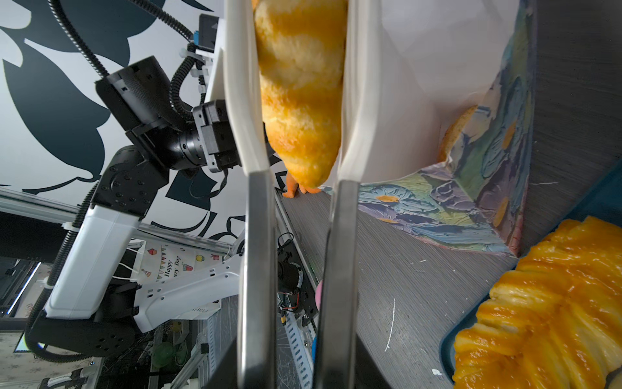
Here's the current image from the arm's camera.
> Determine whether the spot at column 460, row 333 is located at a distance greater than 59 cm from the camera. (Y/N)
N
